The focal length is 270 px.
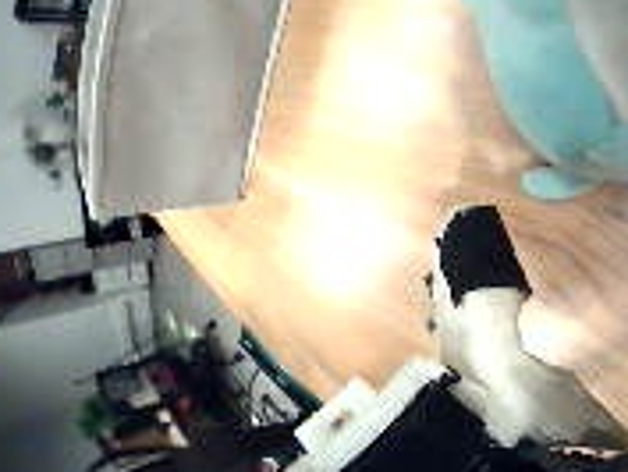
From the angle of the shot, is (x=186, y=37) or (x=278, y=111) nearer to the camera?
(x=186, y=37)

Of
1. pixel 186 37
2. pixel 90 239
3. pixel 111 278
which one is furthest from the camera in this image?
pixel 111 278

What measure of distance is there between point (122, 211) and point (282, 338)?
0.217 meters

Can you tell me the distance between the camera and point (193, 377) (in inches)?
74.73

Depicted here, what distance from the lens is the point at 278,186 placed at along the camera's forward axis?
0.258 meters

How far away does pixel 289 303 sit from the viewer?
280mm

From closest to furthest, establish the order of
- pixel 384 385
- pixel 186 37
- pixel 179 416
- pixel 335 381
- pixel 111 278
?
pixel 186 37 → pixel 384 385 → pixel 335 381 → pixel 179 416 → pixel 111 278

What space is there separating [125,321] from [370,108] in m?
3.841

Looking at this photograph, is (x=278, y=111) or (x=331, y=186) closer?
(x=331, y=186)

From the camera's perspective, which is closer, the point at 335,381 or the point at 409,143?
the point at 409,143

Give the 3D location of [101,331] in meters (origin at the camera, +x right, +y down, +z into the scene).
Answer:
(-2.609, 1.251, 2.636)

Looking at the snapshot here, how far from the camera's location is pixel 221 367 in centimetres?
216.2

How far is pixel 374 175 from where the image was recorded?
0.192m

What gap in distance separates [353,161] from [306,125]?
5.6 centimetres

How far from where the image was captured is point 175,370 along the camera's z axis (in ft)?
5.908

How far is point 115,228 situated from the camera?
2.179m

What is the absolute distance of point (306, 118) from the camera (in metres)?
0.220

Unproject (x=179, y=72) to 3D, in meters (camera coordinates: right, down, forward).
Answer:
(-0.104, -0.128, 0.171)

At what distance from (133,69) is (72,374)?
13.942 feet

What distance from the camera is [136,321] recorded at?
3.023 meters

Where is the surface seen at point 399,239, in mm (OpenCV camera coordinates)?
(62, 3, 190)

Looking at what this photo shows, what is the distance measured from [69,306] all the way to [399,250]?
355.5 cm

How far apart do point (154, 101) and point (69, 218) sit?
2.654 m
